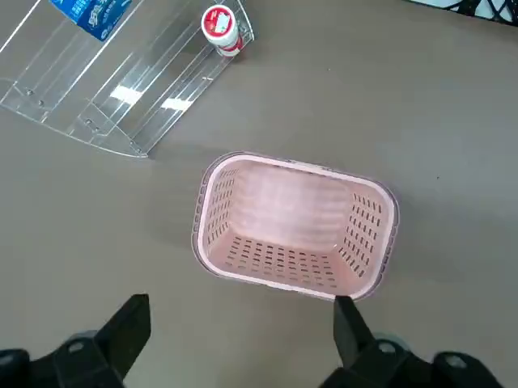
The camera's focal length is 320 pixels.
**How wide is the pink basket, so I know how far to open the claw? Use a full sentence.**
Side to side, the width of the pink basket is about 20.0 cm.

**What's the end-to-end length of the pink basket? Use a full sentence.**
At its longest, the pink basket measures roughly 29.7 cm.

**Now determine: the small white red-capped bottle or the blue packet, which is farther from the camera? Use a full sentence.**
Comparing the blue packet and the small white red-capped bottle, the more distant object is the small white red-capped bottle.

**Estimate depth: the pink basket. Use a full sentence.**
Judging by eye, the pink basket is 64.7 cm from the camera.

